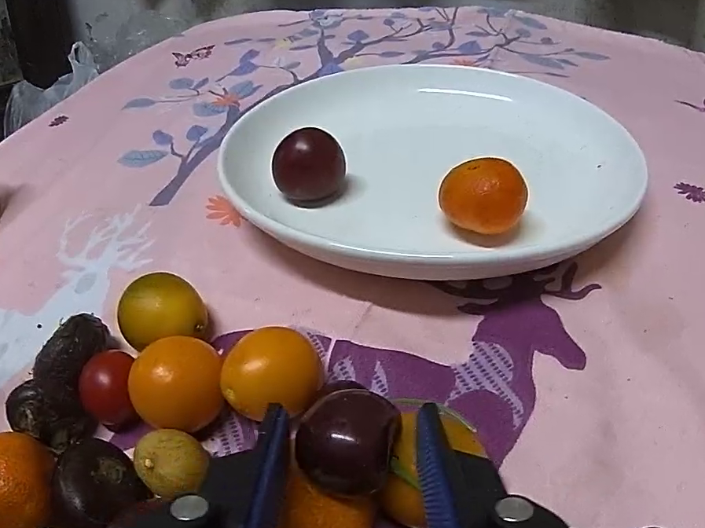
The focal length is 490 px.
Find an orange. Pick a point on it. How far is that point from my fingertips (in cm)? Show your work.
Where the fingertips would meet: at (357, 429), depth ≈ 12.9 cm
Orange: at (483, 194), depth ≈ 21.5 cm
Ahead = object depth − fingertip depth = 21.5 − 12.9 = 8.6 cm
Right of the fingertips ≈ 5.9 cm
Down from the fingertips ≈ -8.3 cm
Distance = √(ahead² + right² + down²) = √(8.6² + 5.9² + (-8.3)²) = 13.3 cm
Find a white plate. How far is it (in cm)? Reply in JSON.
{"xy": [405, 123], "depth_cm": 34.4}
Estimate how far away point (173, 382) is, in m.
0.161
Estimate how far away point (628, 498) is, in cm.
13.7
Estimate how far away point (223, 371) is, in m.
0.169
